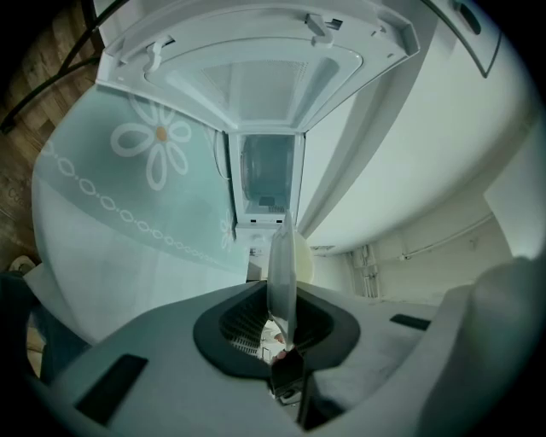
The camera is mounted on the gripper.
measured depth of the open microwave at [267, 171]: 65.9 cm.
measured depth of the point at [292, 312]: 8.1 cm.
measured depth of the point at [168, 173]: 16.4 cm.
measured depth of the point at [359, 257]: 277.5 cm.
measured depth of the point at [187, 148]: 20.1 cm.
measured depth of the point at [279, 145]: 58.6 cm.
